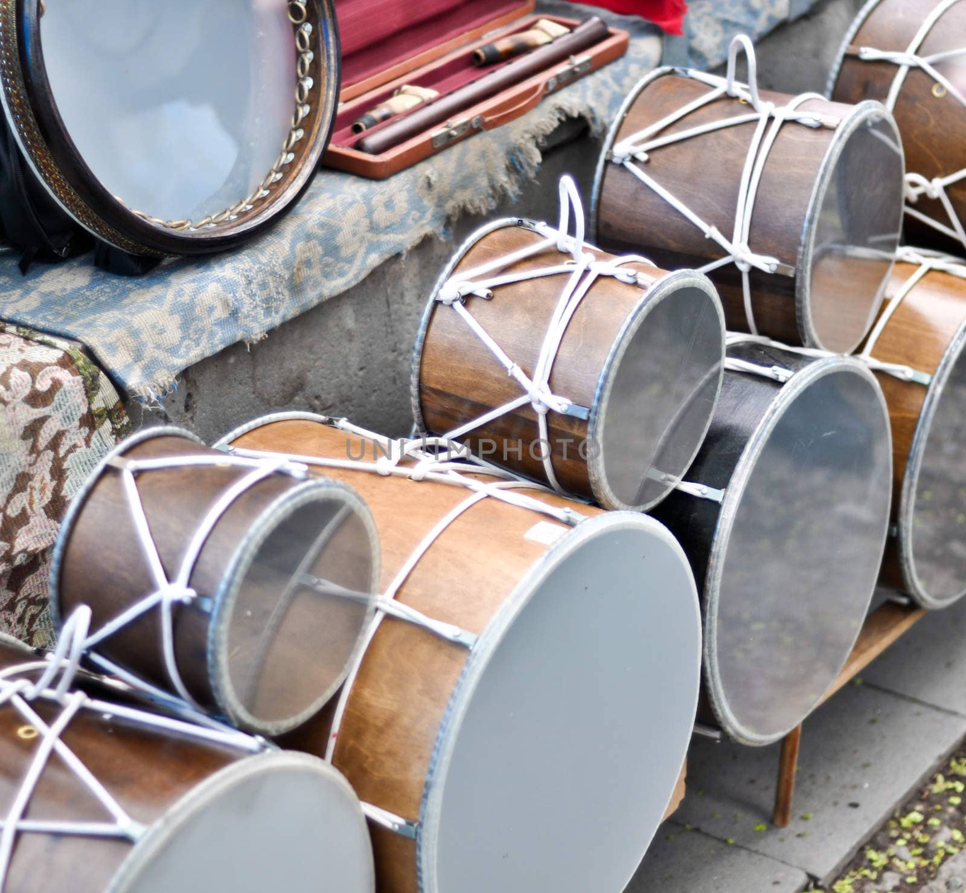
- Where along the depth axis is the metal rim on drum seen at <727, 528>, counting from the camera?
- The depth of the metal rim on drum seen at <727, 528> is 1.41 metres.
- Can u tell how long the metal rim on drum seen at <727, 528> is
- End to end, the metal rim on drum seen at <727, 528> spans about 0.31 metres.
